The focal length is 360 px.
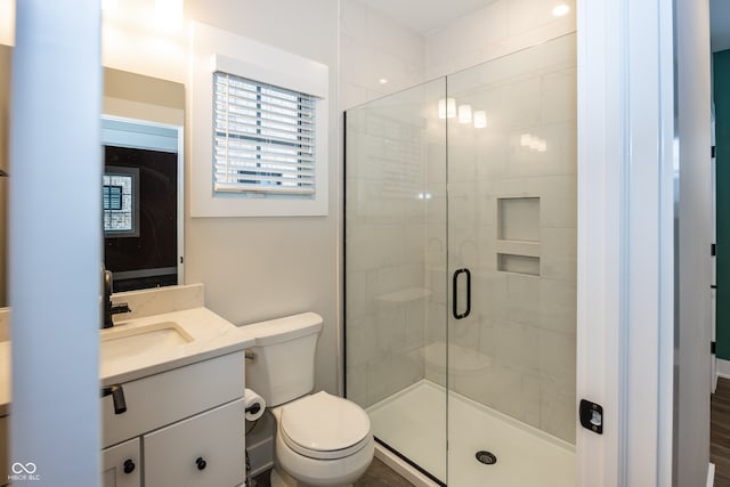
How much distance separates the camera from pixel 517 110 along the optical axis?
6.64 feet

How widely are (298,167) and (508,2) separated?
1.62m

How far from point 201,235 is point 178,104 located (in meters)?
0.58

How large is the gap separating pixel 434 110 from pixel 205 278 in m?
1.64

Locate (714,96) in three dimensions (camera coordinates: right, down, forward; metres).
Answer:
(2.86, -1.20, 2.95)

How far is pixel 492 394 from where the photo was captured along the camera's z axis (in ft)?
7.40

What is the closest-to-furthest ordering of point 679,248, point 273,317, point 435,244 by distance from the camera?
point 679,248 → point 273,317 → point 435,244

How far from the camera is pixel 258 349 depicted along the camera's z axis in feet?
5.49

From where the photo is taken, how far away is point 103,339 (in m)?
1.35

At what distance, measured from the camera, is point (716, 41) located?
9.18 feet

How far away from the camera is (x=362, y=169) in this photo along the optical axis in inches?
90.0

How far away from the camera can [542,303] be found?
6.59 feet

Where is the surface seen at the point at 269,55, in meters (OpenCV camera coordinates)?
(-0.49, -0.96, 1.85)

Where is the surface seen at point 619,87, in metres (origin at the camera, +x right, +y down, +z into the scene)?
(0.52, -0.32, 0.74)

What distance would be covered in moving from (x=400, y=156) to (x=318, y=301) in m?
1.06

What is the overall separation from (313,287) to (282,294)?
0.69 feet

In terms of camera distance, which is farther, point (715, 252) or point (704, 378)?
point (715, 252)

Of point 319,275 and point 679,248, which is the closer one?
point 679,248

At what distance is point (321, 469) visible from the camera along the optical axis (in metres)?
1.38

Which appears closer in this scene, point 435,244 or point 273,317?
point 273,317

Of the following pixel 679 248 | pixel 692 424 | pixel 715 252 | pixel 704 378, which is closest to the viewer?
pixel 679 248

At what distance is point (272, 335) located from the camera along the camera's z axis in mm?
1688

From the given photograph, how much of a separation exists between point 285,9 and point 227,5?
1.08ft
